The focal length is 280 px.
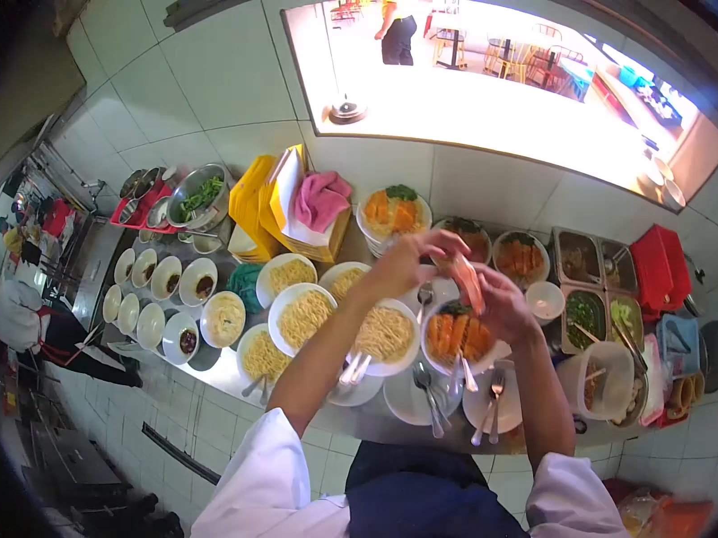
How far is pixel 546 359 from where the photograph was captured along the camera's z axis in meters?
0.342

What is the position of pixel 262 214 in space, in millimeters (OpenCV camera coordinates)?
(-208, -116, 561)

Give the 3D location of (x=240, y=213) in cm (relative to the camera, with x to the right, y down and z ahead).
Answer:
(-27.3, -12.4, 58.3)

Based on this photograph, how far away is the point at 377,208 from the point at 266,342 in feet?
1.394

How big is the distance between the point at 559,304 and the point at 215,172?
993mm

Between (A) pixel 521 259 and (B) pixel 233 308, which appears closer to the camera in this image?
(A) pixel 521 259

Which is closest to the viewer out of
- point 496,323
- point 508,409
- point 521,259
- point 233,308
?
point 496,323

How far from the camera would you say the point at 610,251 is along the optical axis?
0.615 m

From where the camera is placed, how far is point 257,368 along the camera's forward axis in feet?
2.062

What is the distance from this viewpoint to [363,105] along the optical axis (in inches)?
22.16

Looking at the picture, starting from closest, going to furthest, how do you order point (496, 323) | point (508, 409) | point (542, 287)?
point (496, 323)
point (508, 409)
point (542, 287)

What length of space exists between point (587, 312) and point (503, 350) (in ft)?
0.988

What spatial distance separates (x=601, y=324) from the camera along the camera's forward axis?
0.497 m

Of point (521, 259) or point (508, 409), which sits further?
point (521, 259)

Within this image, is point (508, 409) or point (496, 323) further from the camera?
point (508, 409)

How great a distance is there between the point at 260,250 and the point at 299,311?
19.1 centimetres

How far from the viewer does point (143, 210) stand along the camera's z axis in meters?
0.836

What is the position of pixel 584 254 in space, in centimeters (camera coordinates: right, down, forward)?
(65.0, -3.7, 60.2)

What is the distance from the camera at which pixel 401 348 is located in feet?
1.847

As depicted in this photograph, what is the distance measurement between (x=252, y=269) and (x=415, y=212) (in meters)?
0.471

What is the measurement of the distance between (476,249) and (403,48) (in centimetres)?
223.9

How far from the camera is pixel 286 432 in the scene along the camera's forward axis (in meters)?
0.308

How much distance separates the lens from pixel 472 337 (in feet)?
1.741
